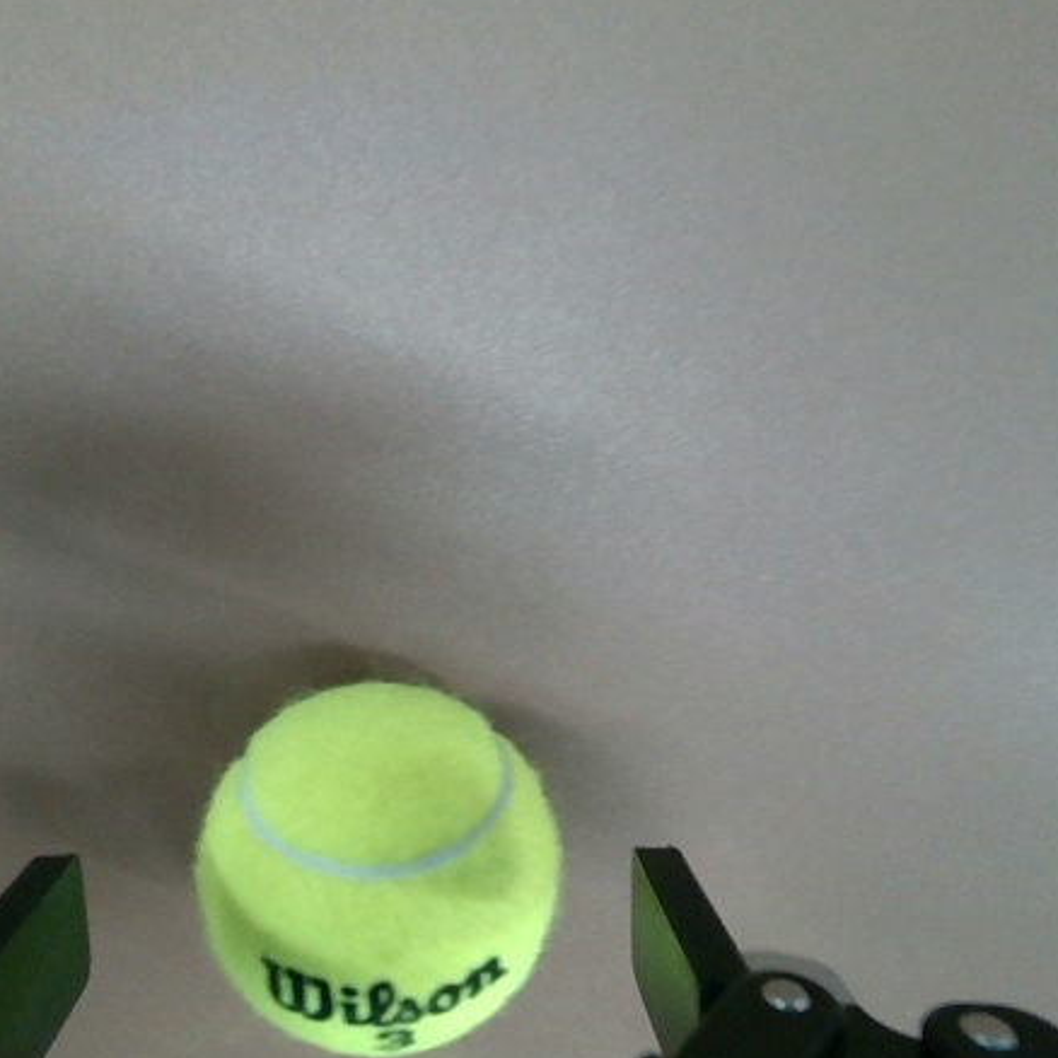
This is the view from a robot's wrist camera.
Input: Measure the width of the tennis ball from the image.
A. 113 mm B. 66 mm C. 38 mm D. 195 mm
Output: B.
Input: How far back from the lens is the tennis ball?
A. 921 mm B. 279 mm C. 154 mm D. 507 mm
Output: C.
